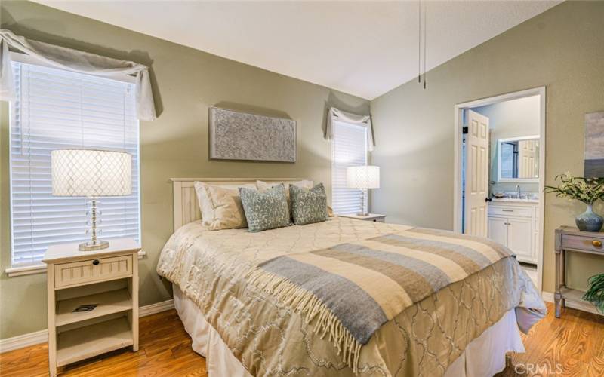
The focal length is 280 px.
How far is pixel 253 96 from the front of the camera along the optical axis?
3.12 meters

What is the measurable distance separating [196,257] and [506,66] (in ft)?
11.7

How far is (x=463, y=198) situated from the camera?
354 cm

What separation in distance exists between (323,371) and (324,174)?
3.00m

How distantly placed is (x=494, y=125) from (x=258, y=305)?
489 cm

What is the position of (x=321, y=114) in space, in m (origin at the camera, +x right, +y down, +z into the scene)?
(0.25, -0.98, 3.75)

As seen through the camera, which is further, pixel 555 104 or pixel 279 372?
pixel 555 104

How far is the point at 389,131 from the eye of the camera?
4.18 meters

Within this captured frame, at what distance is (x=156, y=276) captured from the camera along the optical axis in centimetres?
254

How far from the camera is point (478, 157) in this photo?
3682 mm

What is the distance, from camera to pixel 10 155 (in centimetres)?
195

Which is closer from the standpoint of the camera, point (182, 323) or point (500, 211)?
point (182, 323)

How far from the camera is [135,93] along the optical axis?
2.38 meters

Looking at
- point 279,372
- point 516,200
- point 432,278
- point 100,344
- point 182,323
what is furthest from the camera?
point 516,200

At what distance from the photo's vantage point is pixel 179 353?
1953 millimetres

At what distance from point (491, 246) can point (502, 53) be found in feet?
8.09

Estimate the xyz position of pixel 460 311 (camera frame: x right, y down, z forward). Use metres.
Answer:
(0.73, 0.57, 1.31)

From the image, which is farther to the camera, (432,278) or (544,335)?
(544,335)

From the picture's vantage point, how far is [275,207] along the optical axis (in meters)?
2.36

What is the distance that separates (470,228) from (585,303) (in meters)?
1.27

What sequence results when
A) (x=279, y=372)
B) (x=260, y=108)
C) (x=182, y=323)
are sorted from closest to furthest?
(x=279, y=372)
(x=182, y=323)
(x=260, y=108)

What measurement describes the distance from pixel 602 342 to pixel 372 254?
2.08 meters

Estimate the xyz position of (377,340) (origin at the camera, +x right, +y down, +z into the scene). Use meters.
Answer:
(0.24, 0.49, 0.91)
